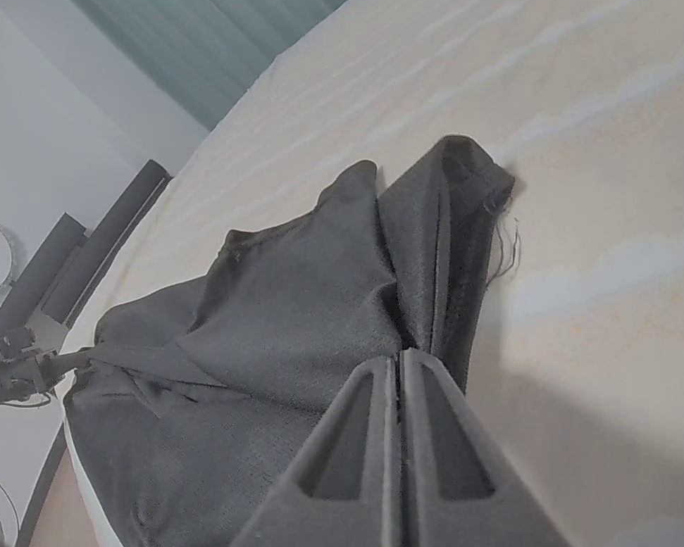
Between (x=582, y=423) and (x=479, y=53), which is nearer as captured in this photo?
(x=582, y=423)

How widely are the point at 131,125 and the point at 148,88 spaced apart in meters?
0.299

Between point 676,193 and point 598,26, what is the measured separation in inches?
4.83

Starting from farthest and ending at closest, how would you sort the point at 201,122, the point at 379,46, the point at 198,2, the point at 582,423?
1. the point at 201,122
2. the point at 198,2
3. the point at 379,46
4. the point at 582,423

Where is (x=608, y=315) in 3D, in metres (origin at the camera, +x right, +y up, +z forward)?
(0.074, -0.016, 0.090)

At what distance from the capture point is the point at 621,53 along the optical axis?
0.118 m

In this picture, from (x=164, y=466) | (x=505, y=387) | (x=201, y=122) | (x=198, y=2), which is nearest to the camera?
(x=505, y=387)

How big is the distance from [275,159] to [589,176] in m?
0.360

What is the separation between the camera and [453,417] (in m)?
0.073

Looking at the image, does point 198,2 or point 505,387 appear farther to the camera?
point 198,2

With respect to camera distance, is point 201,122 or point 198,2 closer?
point 198,2

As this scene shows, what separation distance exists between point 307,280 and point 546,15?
0.732ft

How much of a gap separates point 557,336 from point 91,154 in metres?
2.753

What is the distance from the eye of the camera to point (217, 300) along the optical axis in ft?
0.847

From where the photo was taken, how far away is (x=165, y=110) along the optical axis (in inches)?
90.49

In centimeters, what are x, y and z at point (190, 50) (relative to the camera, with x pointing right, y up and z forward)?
(-98.6, 130.4, 190.2)

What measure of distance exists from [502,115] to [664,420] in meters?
0.152

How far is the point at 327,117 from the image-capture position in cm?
36.2

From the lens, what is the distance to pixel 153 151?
229.0 centimetres

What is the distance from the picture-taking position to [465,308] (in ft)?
0.389

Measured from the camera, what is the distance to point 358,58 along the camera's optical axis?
0.425 metres

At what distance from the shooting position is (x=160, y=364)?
0.259m

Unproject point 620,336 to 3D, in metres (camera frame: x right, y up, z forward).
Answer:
(0.074, -0.022, 0.085)
